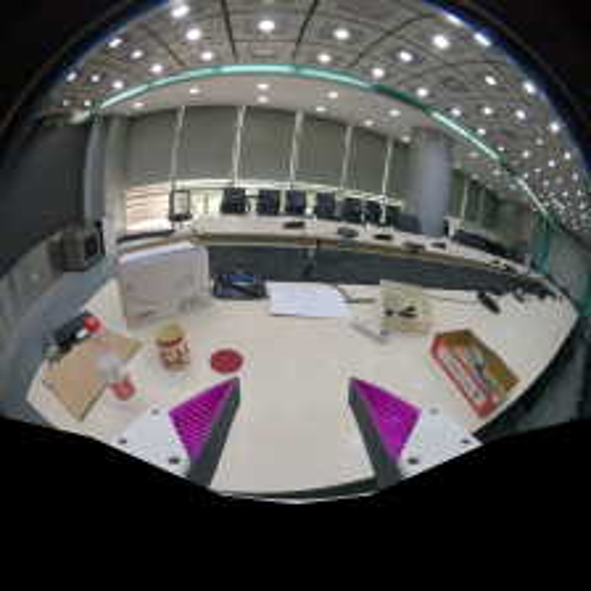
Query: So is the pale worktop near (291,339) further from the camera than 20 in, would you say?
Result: Yep
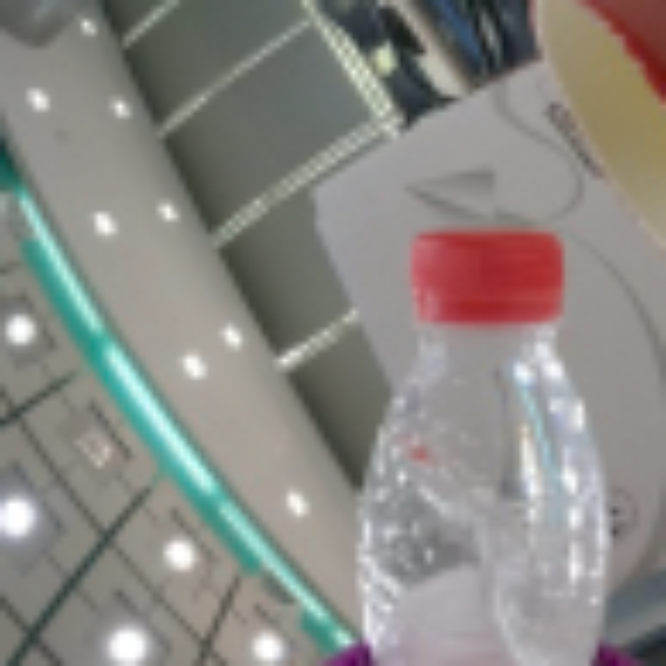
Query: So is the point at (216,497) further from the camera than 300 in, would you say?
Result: Nope
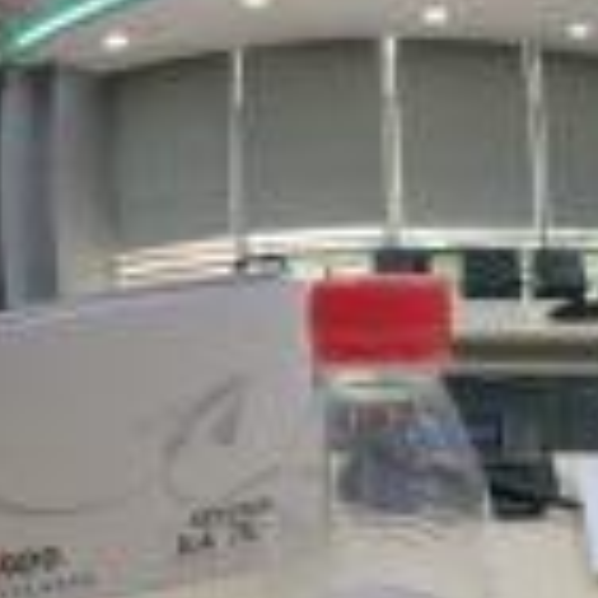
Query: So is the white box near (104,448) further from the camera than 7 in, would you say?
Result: Yep
